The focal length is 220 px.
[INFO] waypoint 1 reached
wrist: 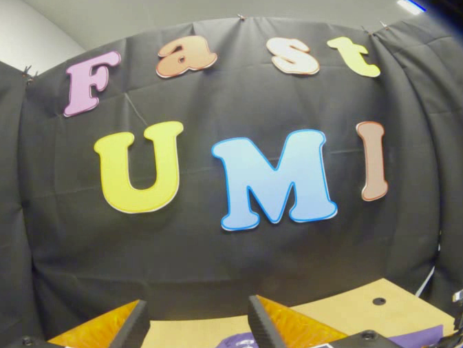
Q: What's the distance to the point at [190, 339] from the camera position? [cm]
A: Approx. 54.8 centimeters
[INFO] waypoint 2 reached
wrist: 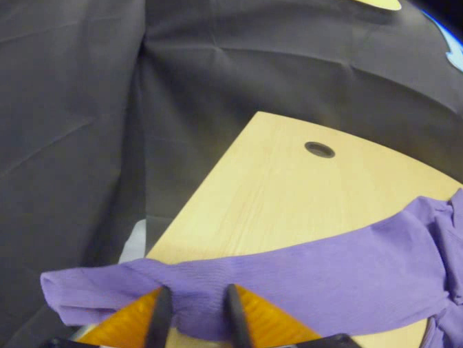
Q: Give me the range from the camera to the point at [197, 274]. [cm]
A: Approx. 14.8 centimeters
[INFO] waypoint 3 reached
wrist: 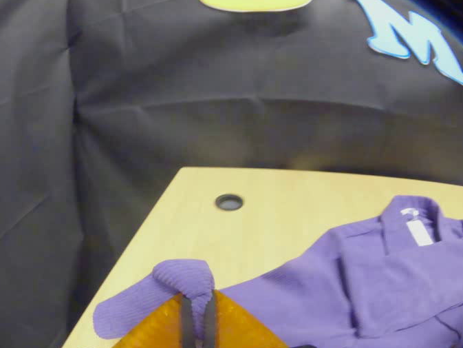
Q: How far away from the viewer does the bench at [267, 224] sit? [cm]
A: Approx. 38.8 centimeters
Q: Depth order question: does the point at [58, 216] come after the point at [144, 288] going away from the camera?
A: Yep
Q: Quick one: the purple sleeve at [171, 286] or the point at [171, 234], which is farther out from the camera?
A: The point at [171, 234]
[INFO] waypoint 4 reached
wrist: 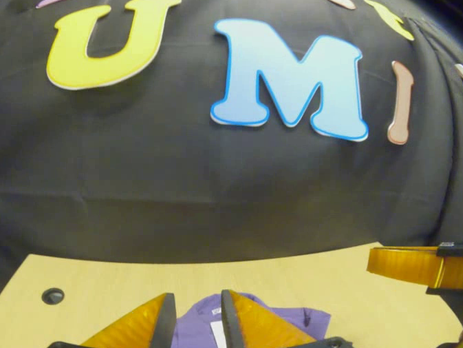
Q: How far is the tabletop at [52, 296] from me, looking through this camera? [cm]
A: Approx. 30.7 centimeters
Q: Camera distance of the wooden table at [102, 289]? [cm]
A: Approx. 38.4 centimeters
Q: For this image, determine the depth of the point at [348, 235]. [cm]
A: Approx. 67.2 centimeters
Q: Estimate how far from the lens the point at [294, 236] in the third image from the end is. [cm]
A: Approx. 21.4 centimeters
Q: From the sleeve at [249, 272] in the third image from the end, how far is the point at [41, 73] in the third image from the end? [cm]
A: Approx. 72.7 centimeters
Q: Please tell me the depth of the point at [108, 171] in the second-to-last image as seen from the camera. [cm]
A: Approx. 75.4 centimeters
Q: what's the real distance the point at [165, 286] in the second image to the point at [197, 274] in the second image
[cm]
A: Approx. 2.8 centimeters
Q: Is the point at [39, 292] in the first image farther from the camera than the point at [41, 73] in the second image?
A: Yep
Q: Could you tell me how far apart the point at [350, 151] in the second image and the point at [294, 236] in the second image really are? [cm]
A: Approx. 31.9 centimeters
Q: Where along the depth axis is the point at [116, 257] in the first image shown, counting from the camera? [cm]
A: Approx. 72.1 centimeters
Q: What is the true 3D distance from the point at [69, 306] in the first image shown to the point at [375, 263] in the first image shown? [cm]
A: Approx. 152.8 centimeters
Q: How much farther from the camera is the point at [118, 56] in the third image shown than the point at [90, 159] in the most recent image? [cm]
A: 12.0 centimeters
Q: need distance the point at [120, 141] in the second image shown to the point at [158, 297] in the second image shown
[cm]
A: Approx. 77.9 centimeters
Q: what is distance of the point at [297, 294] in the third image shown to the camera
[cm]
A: Approx. 23.0 centimeters
